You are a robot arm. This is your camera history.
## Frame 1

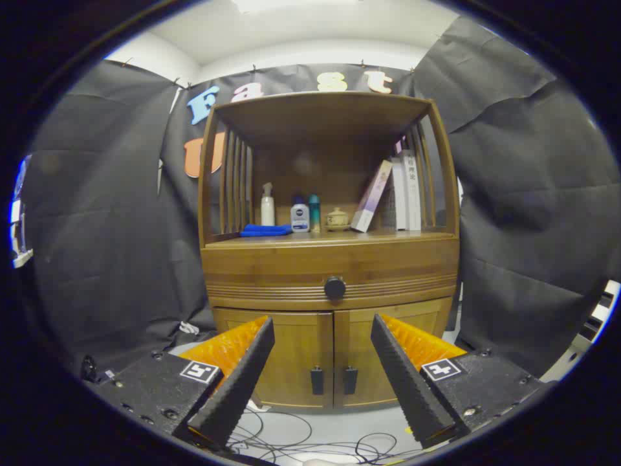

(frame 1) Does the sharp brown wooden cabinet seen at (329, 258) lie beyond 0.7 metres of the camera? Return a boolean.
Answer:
False
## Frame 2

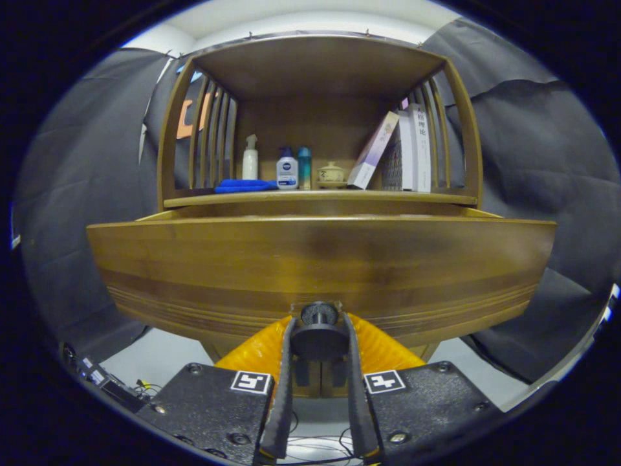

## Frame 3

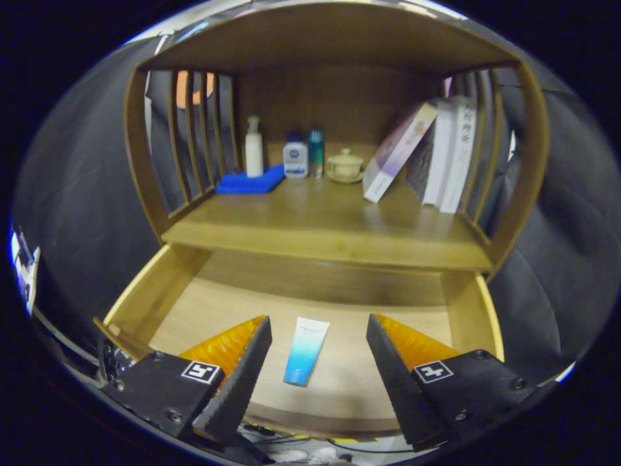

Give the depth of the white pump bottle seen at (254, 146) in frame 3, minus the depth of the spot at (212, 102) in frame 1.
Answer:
-0.549 metres
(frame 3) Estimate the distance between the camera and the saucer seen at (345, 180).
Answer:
Roughly 0.464 metres
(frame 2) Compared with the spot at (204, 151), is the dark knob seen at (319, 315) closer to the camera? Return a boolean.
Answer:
True
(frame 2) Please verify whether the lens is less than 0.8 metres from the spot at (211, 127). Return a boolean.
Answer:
True
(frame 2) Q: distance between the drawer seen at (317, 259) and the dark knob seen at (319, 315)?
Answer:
Roughly 0.041 metres
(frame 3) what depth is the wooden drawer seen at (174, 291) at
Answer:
Roughly 0.322 metres
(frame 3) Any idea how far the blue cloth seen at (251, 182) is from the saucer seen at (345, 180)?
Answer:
Roughly 0.210 metres
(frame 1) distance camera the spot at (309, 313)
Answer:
Roughly 0.387 metres
